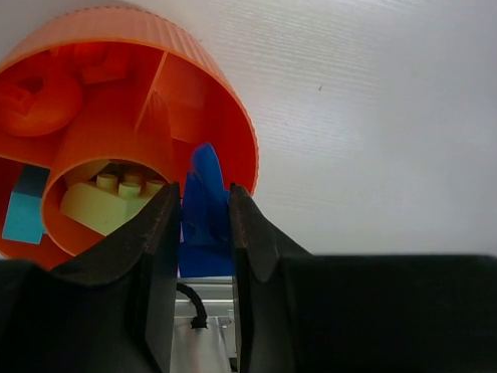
How far must the end effector move forward until its tips are level with the yellow-green lego at column 103, row 205? Roughly 0.008m.
To grab the yellow-green lego at column 103, row 205, do I steer left or right? Left.
